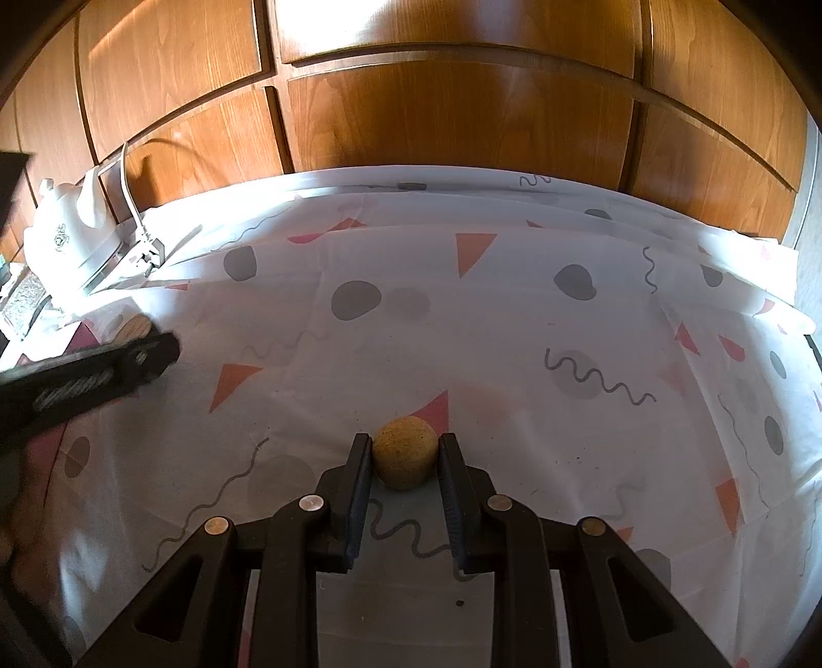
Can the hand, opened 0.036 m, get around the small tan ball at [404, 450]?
yes
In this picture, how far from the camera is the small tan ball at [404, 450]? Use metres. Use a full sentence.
From where the picture was taken, the small tan ball at [404, 450] is about 0.108 m away.
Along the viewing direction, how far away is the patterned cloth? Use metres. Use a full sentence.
The image puts the patterned cloth at a depth of 0.147 m.
